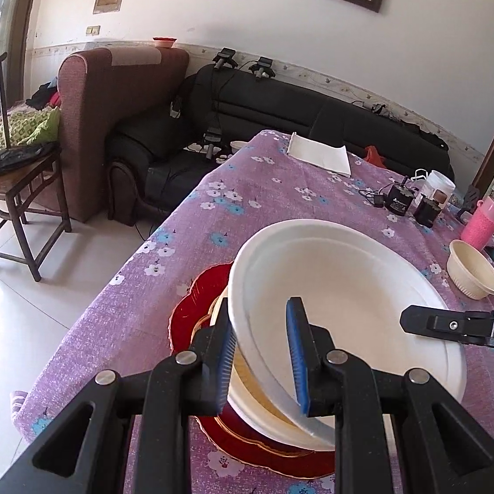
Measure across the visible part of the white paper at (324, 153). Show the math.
Actual size ≈ 17.5 cm
Edges: (289, 142), (349, 162)
Size in pixels = √((349 − 289)² + (162 − 142)²) = 63 px
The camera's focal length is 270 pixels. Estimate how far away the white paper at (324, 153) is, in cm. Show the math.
Distance from the camera = focal length × actual size ÷ size in pixels = 270 × 17.5 ÷ 63 = 75.0 cm
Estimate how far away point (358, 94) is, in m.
1.57
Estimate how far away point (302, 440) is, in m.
0.09
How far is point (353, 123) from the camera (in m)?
1.48
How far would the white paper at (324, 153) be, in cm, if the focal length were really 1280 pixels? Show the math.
Distance from the camera = focal length × actual size ÷ size in pixels = 1280 × 17.5 ÷ 63 = 355.6 cm
